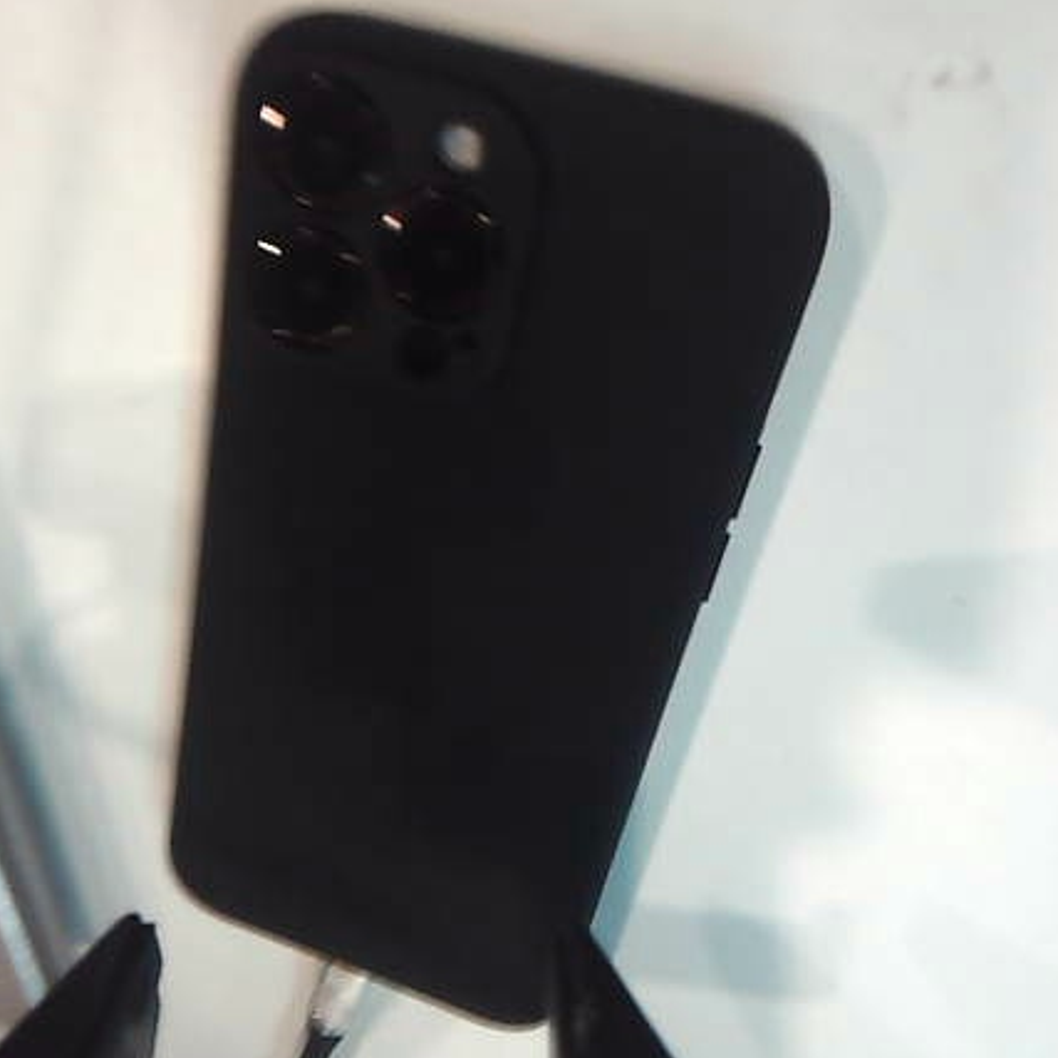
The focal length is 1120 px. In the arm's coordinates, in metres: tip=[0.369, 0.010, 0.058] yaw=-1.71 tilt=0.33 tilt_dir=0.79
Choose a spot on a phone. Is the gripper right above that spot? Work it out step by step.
Phone: pixel (489, 531)
Spot straight below the gripper: (563, 584)
Error right in the image ≈ -0.011 m
Error up in the image ≈ 0.008 m
Image right, in the arm's axes = (cos(yaw), sin(yaw)) = (cos(-1.71), sin(-1.71)) = (-0.139, -0.990)
Image up, in the arm's axes = (-sin(yaw), cos(yaw)) = (0.990, -0.139)
Move = error right · image right + error up · image up = -0.011 · (-0.139, -0.990) + 0.008 · (0.990, -0.139) = (0.009, 0.010) m
Goal = tip + move = (0.369, 0.010) + (0.009, 0.010) = (0.378, 0.020) m
Length of the move = √(0.009² + 0.010²) = 0.013 m
Lined up (within 0.02 m)? 0.013 < 0.02, so yes
